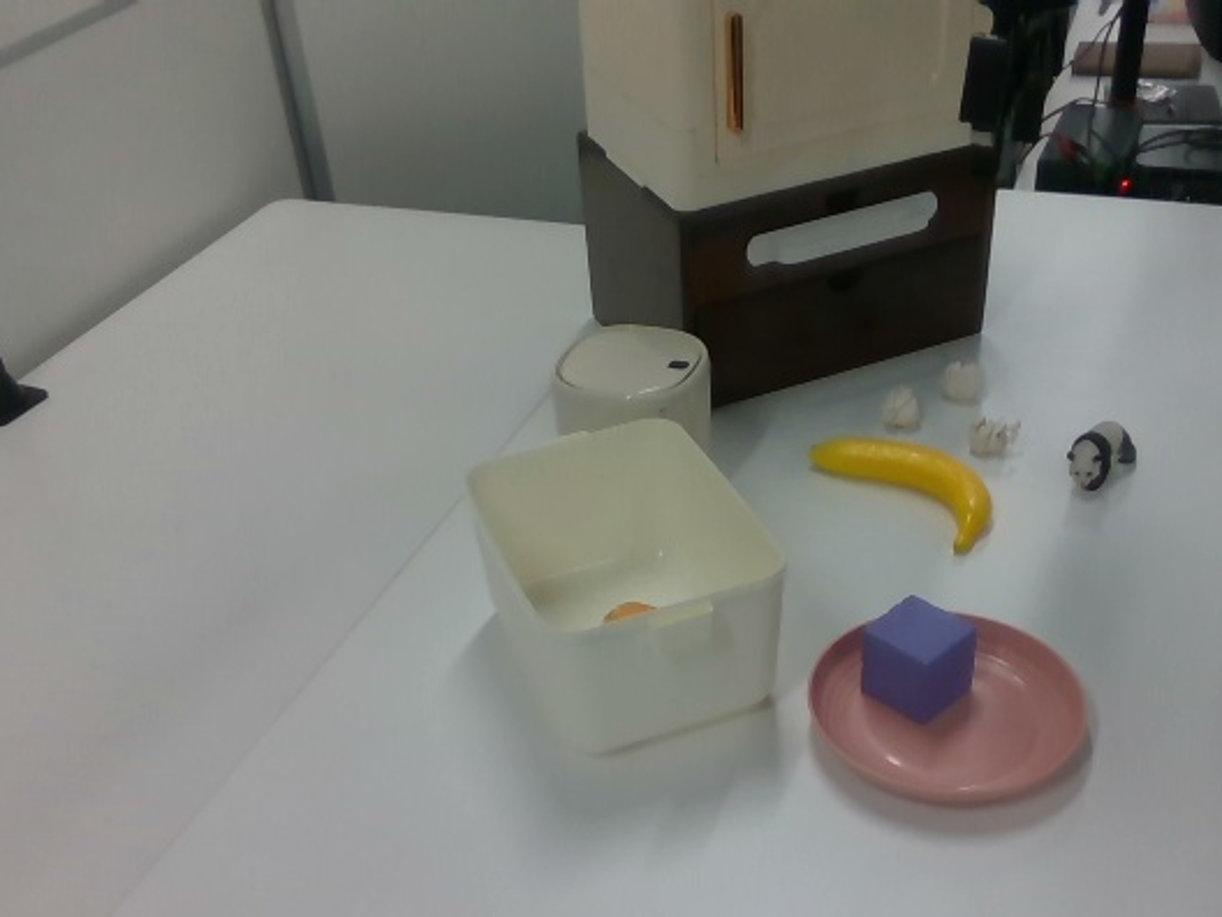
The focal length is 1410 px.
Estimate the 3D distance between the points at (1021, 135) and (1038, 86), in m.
0.039
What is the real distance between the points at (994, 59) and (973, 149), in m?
0.071
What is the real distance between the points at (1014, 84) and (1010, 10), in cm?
5.0
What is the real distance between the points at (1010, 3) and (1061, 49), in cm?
11.5
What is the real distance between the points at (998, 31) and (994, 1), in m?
0.020
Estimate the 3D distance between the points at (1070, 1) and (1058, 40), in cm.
8.8
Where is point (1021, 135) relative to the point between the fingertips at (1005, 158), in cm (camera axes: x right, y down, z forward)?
2.0, -2.6, 2.9
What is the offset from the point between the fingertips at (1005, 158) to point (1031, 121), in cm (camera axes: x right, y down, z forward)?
2.5, -3.4, 2.0
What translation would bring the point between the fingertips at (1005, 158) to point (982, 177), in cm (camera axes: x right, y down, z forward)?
-2.6, 2.3, -3.5
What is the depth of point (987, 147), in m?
1.020
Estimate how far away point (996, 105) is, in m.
0.984
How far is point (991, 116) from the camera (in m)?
0.989
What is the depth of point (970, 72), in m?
0.985
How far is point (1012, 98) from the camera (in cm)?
100.7
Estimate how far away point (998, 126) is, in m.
1.008
